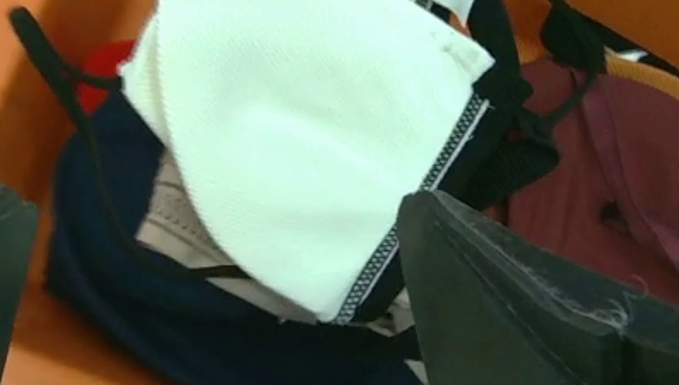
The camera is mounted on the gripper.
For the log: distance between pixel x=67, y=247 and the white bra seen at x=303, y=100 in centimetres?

It's about 11.3 centimeters.

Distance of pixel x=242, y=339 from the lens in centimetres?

About 30.0 centimeters.

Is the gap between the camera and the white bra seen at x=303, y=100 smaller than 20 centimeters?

no

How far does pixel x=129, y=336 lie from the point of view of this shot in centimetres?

28.2 centimeters, roughly.

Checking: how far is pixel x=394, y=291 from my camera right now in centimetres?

About 30.7 centimeters from the camera.

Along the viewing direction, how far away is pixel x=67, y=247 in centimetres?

29.4 centimeters or so.

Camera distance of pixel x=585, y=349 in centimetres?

Looks like 8.1 centimeters.

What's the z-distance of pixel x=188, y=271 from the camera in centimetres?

Roughly 29.1 centimeters.

